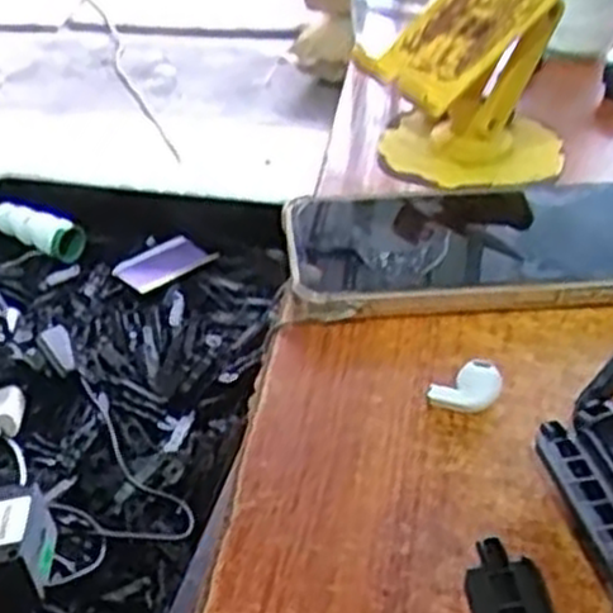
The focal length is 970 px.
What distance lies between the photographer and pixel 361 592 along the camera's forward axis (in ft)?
0.886

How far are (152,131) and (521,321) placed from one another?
1668 millimetres

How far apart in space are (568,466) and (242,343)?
24.95 inches

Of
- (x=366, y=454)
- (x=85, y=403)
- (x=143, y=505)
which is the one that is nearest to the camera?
(x=366, y=454)

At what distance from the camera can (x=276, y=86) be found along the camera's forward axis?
206.6cm

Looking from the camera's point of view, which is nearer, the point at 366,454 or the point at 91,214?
the point at 366,454

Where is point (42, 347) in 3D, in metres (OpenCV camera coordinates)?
(-0.245, 0.038, 0.896)

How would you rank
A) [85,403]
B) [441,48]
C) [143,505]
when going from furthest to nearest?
[85,403]
[143,505]
[441,48]

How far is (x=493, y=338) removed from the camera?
1.204 feet

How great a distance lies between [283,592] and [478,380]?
4.07 inches

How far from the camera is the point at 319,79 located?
2074mm

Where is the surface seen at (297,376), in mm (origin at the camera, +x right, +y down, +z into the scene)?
(-3, 26, 351)

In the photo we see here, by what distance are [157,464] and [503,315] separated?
1.532ft

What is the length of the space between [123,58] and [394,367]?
205.2 centimetres

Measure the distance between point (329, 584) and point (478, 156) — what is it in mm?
274

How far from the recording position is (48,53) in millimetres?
2386

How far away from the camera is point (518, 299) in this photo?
0.379m

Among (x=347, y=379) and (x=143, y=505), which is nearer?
(x=347, y=379)

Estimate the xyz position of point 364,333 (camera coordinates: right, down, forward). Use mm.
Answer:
(22, 11, 372)

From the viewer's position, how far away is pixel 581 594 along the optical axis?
268mm

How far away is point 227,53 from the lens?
92.89 inches

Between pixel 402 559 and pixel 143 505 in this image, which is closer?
pixel 402 559

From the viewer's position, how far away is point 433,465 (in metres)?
0.312
